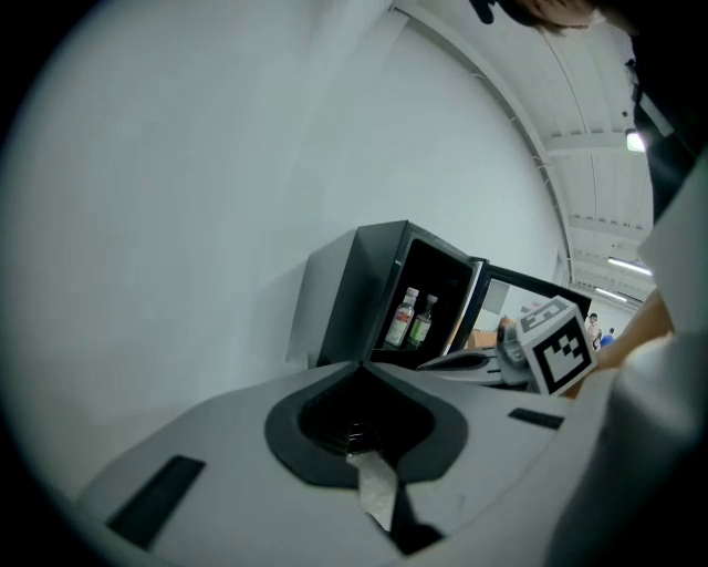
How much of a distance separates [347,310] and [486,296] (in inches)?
20.01

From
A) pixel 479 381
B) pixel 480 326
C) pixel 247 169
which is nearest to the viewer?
pixel 479 381

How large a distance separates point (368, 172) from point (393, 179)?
0.125 m

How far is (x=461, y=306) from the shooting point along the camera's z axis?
569mm

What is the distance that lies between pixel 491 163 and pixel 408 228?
124.2cm

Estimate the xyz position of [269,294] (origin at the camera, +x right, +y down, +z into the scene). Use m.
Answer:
(-0.333, 0.048, 0.587)

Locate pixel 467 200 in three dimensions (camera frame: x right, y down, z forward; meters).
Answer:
(0.688, -0.506, 0.882)

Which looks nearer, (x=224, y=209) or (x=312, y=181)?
(x=224, y=209)

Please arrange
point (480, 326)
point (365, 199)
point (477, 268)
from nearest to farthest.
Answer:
point (477, 268) → point (365, 199) → point (480, 326)

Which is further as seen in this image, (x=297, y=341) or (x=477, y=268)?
(x=297, y=341)

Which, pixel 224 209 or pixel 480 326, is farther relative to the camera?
pixel 480 326

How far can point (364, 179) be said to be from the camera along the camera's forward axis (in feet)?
2.155

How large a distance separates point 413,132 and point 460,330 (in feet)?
3.120

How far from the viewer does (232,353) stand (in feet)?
1.864

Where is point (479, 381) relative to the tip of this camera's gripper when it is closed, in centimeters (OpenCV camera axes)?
(11.7, 5.0, 2.4)

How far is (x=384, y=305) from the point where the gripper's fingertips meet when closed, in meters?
0.331

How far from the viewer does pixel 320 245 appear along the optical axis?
2.219ft

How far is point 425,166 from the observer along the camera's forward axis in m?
0.733

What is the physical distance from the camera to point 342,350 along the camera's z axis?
0.586m

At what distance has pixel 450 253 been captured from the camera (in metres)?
0.480

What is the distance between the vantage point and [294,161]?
497mm

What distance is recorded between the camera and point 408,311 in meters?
0.557

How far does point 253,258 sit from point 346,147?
570 mm

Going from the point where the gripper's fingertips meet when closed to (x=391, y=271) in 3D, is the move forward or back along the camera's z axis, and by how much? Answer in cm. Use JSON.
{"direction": "forward", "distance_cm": 31.0}

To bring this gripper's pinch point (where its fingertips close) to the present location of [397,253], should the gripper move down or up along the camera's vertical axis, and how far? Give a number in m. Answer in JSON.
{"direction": "up", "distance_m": 0.125}

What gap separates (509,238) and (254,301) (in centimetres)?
187.7

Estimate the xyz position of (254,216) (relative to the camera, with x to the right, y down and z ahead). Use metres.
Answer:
(-0.348, -0.220, 0.495)
